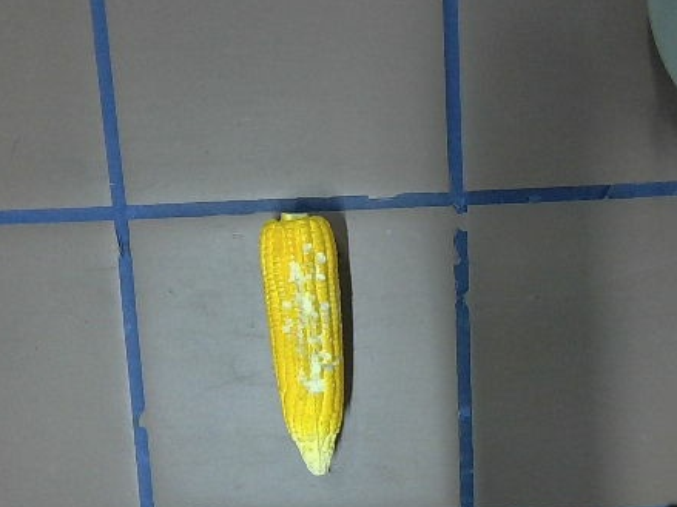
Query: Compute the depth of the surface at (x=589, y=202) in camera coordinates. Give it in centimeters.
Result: 48.3 cm
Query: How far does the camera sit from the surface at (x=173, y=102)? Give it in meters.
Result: 0.500 m
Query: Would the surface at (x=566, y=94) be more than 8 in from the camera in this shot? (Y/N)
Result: Y
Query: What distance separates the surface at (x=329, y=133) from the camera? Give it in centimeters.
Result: 49.3 cm
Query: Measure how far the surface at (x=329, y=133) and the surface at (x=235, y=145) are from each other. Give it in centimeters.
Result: 6.6 cm
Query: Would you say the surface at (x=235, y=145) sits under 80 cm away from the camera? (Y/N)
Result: Y
